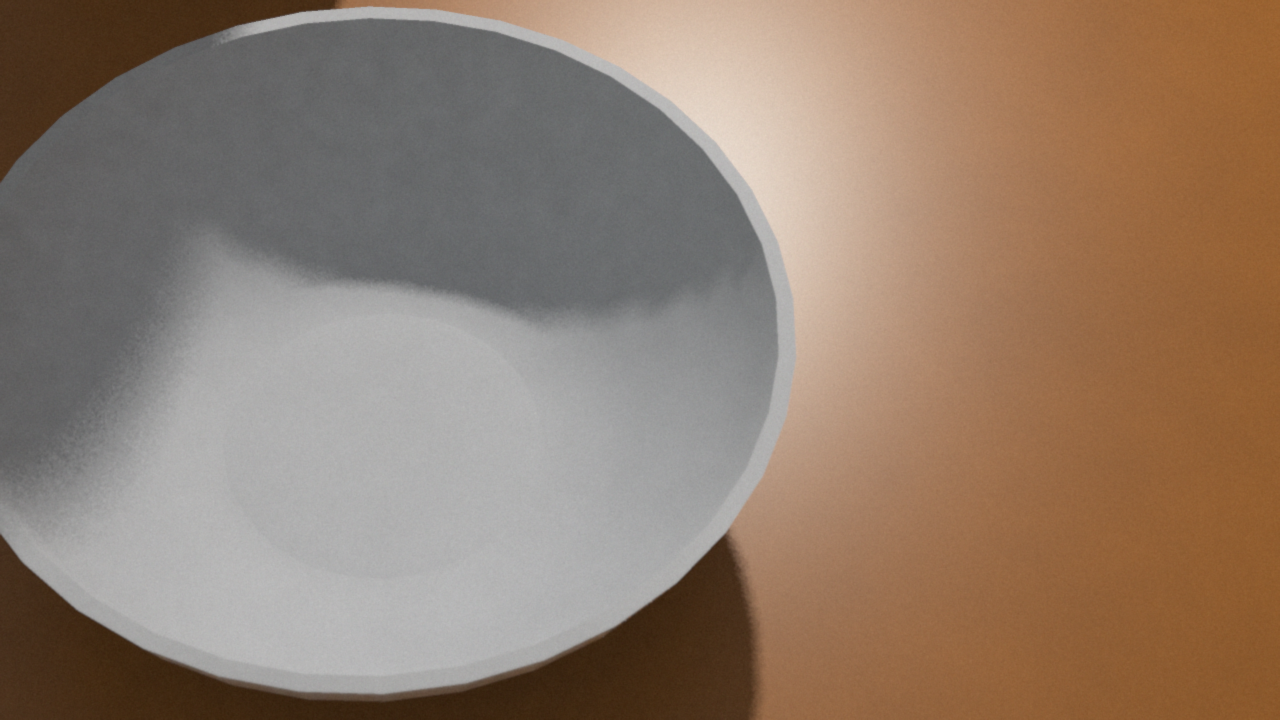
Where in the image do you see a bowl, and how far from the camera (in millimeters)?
(380, 352), 410 millimeters

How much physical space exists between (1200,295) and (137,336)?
209 mm

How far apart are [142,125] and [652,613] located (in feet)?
0.425

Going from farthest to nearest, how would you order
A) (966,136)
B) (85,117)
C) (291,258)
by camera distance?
(966,136) > (291,258) > (85,117)

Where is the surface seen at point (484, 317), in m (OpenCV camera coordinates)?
(-0.030, -0.008, 0.415)

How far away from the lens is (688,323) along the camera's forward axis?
0.395 metres

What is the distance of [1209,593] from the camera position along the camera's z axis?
1.295 ft

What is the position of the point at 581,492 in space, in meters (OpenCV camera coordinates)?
(-0.011, 0.024, 0.393)

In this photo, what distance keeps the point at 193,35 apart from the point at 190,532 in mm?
127

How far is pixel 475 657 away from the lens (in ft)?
1.165

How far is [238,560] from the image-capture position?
15.00 inches

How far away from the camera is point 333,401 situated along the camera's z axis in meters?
0.402

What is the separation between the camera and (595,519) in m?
0.386

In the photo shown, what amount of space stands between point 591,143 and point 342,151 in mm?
49

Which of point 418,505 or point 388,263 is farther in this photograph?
point 388,263

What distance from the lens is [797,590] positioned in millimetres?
390

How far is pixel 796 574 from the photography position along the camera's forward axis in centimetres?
39.2

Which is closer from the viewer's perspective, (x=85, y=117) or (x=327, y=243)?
(x=85, y=117)
